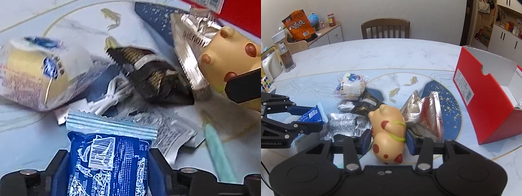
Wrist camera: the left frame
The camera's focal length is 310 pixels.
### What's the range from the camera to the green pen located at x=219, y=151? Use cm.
21.8 cm

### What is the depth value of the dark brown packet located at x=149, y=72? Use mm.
229 mm

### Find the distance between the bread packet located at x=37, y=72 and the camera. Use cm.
21.4 cm

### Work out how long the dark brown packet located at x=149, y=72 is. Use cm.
7.1 cm

